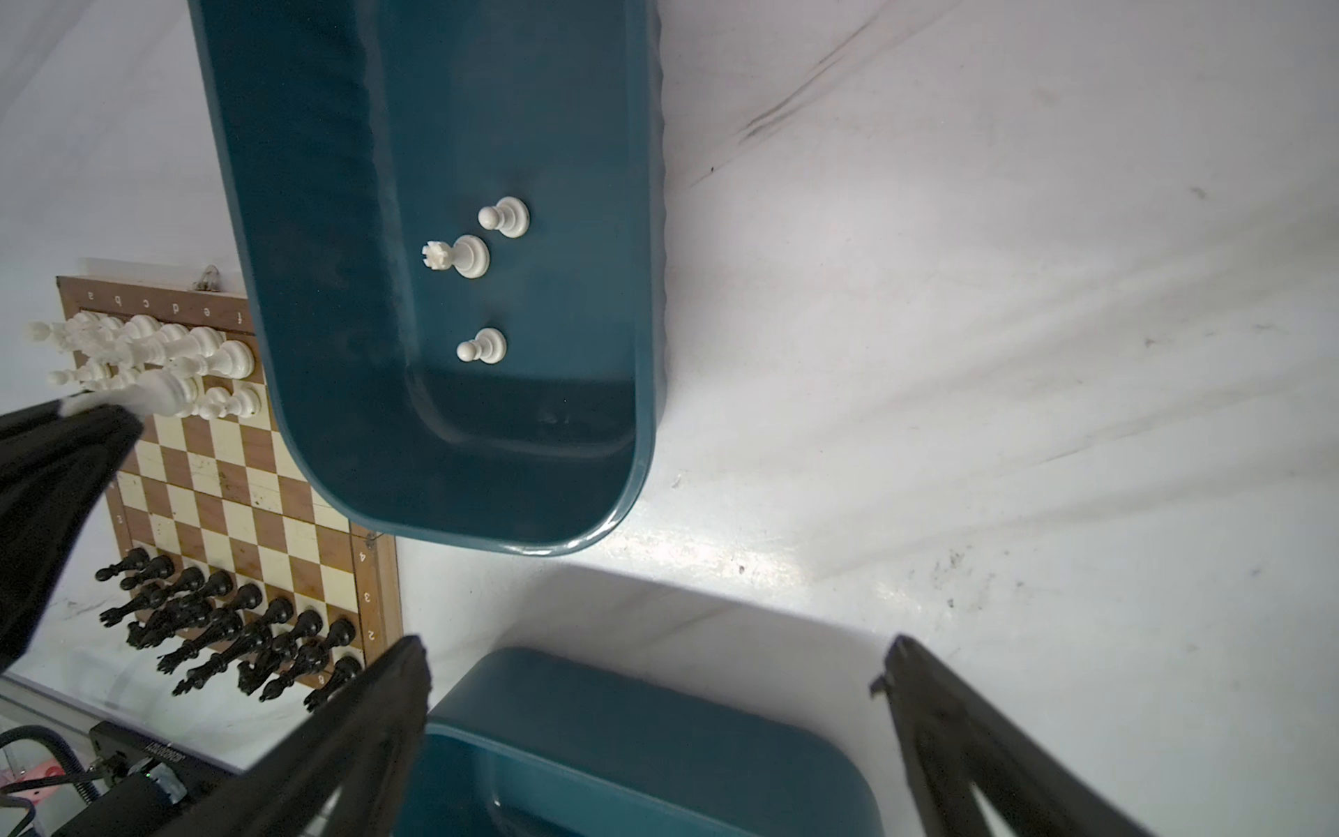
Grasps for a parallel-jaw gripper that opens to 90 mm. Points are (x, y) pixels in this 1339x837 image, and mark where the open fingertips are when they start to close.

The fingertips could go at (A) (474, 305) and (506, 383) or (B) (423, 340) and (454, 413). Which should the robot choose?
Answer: A

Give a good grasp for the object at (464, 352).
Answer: [[474, 318], [497, 375]]

